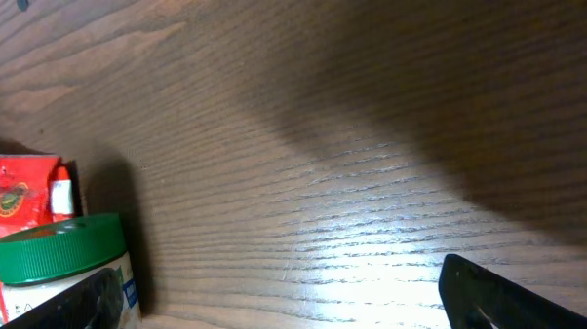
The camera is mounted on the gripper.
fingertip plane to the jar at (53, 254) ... 62 millimeters
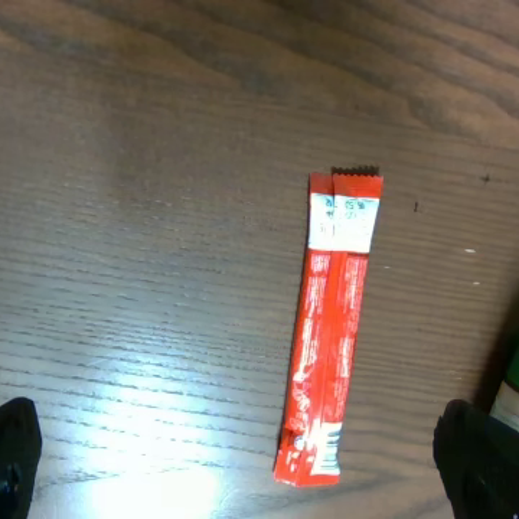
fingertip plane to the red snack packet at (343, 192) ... 135 millimeters
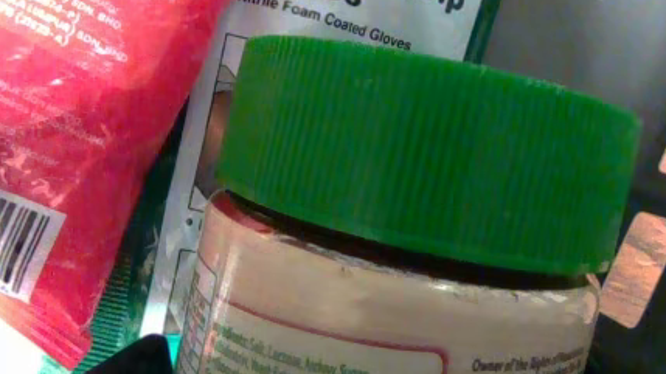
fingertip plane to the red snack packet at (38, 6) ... 13 millimeters
